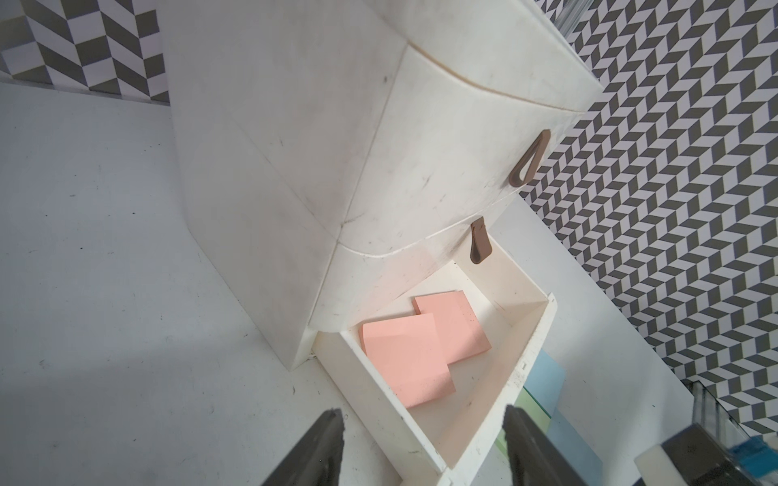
Tell me whether the bottom drawer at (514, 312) is left or right of the end effector. Answer: Right.
Tell me the along-axis distance from the gripper's tips to the bottom drawer. (Unit: centimeters) No need to be exact. Don't use digits. Answer: Twenty-three centimetres.
how far in front of the tool tip is the salmon sticky note at (401, 343), along the approach
(Unit: centimeters) No need to be exact. Don't use digits. Answer: Fifteen centimetres.
Tell me if the tool tip is pointed at the salmon sticky note at (401, 343) with no more than 5 centimetres of miss. Answer: Nope.
